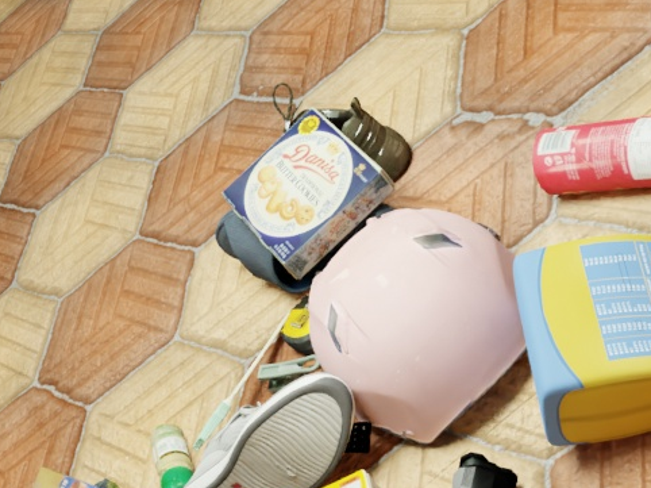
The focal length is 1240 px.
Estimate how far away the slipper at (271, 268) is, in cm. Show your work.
Opposite edges: (222, 218), (393, 209)
Actual span parallel to the image plane ≈ 19.4 cm
Span in pixels = √((393 - 222)² + (218 - 209)²) = 171 px
Depth = focal length × actual span / span in pixels = 1240 × 19.4 / 171 = 140.7 cm
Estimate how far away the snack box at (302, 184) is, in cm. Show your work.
Opposite edges: (365, 112), (249, 271)
Actual span parallel to the image plane ≈ 21.4 cm
Span in pixels = √((365 - 249)² + (271 - 112)²) = 197 px
Depth = focal length × actual span / span in pixels = 1240 × 21.4 / 197 = 134.7 cm
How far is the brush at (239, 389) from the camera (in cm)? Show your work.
Opposite edges: (281, 331), (192, 453)
Actual span parallel to the image plane ≈ 16.6 cm
Span in pixels = √((281 - 192)² + (453 - 331)²) = 151 px
Depth = focal length × actual span / span in pixels = 1240 × 16.6 / 151 = 136.3 cm
